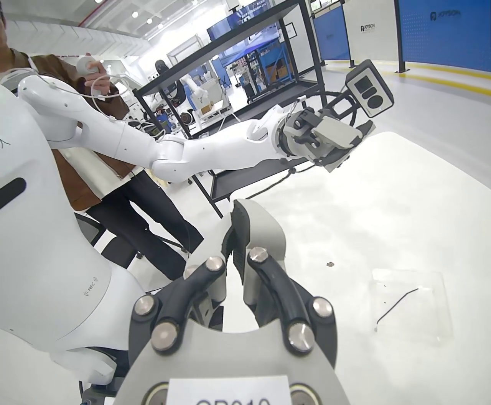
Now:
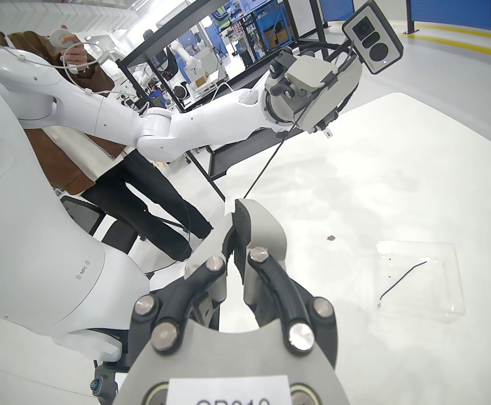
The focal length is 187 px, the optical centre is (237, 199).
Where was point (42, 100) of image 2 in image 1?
[69, 124]
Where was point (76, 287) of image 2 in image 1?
[82, 303]
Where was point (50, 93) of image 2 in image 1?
[78, 118]
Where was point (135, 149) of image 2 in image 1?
[143, 171]
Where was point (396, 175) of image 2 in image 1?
[389, 207]
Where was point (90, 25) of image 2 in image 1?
[103, 50]
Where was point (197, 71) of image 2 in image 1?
[203, 100]
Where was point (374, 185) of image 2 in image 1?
[369, 215]
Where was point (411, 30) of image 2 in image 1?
[402, 69]
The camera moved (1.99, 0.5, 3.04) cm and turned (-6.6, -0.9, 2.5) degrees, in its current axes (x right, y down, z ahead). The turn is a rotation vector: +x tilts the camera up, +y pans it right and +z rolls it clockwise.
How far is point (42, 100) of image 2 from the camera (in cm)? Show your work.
Same point in image 1: (69, 124)
Lens distortion: too large to triangulate
Depth ≈ 34.9 cm
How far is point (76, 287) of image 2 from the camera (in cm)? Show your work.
Same point in image 1: (82, 303)
Lens distortion: small
Corrected for the turn = (82, 303) rotated by (6.6, 0.9, -2.5) degrees = (99, 281)
Parallax in x = 99 − 76 = 23 px
Pixels from centre = 99 − 237 = -138 px
Depth = (focal length × move right − pixels from centre × move ahead) / parallax = (187 × 1.99 − (-138) × 3.04) / 23 = (372.13 − (-419.52)) / 23 = 791.65 / 23 = 34.4 cm
